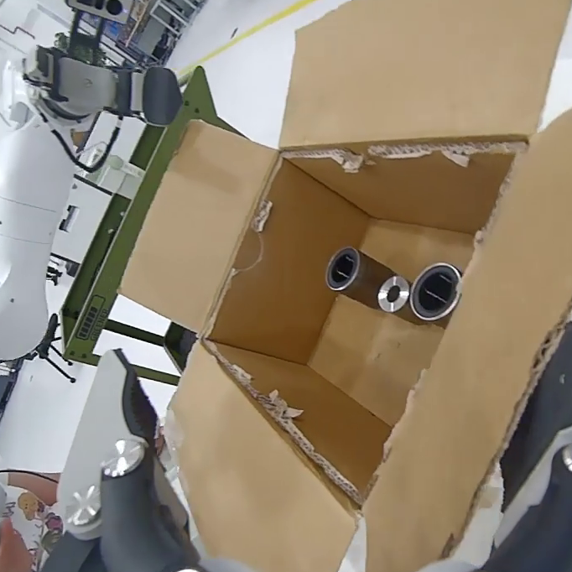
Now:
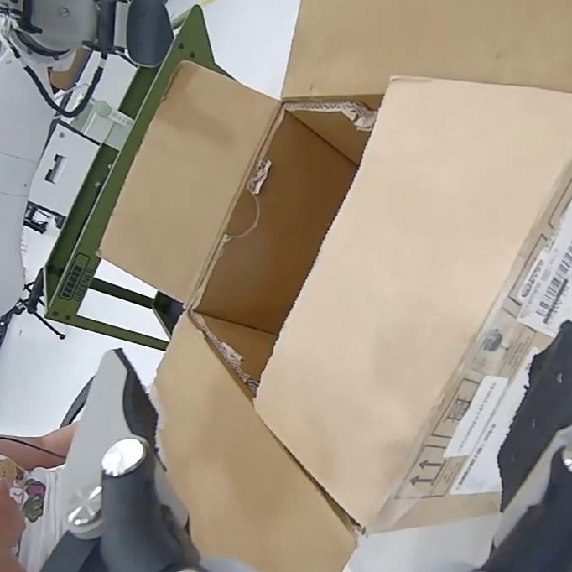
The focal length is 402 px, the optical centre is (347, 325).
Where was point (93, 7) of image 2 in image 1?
[112, 78]
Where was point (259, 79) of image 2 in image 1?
[258, 126]
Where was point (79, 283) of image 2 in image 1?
[95, 324]
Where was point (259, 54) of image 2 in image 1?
[257, 103]
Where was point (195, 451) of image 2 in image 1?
[212, 464]
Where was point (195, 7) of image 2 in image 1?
[198, 68]
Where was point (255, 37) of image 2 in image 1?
[253, 88]
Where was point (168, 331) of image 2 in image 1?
[179, 366]
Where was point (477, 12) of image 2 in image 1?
[436, 72]
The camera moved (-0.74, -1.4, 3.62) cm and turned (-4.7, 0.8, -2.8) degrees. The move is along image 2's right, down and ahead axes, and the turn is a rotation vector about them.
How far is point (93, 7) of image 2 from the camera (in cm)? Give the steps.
In image 1: (112, 78)
Lens distortion: too large to triangulate
Depth: about 35.5 cm
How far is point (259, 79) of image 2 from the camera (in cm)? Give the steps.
In image 1: (258, 126)
Lens distortion: small
Corrected for the turn = (258, 126) rotated by (4.7, -0.8, 2.8) degrees = (259, 78)
Disparity in y = 78 - 79 = -1 px, too small to triangulate
Depth: about 235.5 cm
